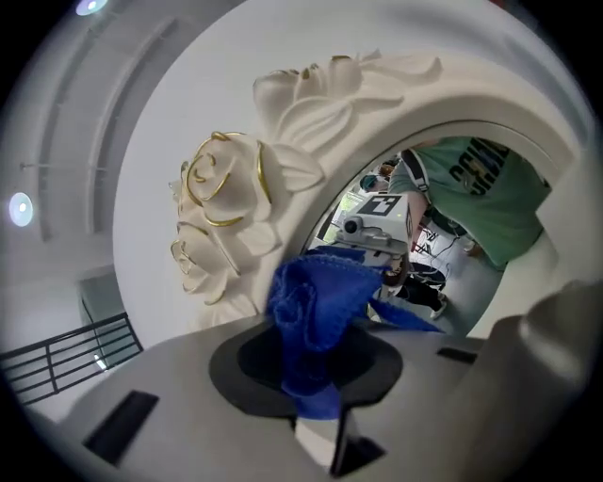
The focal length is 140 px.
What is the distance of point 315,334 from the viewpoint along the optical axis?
0.262 ft

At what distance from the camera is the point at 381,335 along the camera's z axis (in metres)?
0.061

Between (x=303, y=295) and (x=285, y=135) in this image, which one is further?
(x=303, y=295)

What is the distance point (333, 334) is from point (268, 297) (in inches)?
1.87

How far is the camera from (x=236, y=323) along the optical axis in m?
0.079

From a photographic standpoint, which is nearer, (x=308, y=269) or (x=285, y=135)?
(x=285, y=135)

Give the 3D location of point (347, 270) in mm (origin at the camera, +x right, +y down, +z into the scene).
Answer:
(29, 18, 84)

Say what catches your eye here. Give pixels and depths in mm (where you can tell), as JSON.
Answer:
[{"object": "glass", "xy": [429, 248]}, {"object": "cloth", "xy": [314, 304], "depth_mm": 85}, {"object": "gold-edged rose carving", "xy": [223, 217]}]

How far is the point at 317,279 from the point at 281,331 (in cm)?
4.1

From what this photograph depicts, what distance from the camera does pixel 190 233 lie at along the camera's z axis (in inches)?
3.75

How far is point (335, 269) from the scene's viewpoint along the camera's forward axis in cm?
8.7

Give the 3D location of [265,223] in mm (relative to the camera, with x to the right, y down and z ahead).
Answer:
(-17, -9, 69)

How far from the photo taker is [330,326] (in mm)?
79

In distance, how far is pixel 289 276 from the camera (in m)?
0.091

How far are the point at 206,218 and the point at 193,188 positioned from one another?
2.8cm

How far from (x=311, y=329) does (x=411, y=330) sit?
59 millimetres

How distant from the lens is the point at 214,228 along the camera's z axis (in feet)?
0.305
